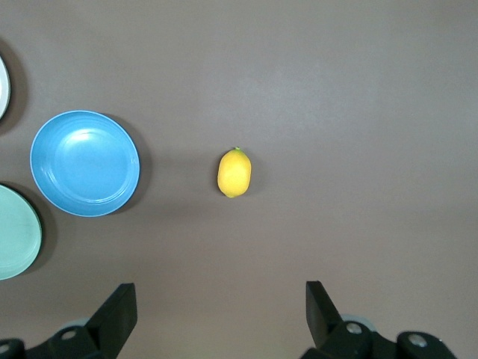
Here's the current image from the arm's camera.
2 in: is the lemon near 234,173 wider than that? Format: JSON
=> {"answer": true}
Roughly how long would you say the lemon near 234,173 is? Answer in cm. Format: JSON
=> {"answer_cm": 9.0}
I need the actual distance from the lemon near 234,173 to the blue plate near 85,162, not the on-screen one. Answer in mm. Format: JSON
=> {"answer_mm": 291}
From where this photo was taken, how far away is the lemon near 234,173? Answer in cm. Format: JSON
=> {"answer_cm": 51.9}
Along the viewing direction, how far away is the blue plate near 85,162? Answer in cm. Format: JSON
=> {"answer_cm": 55.5}
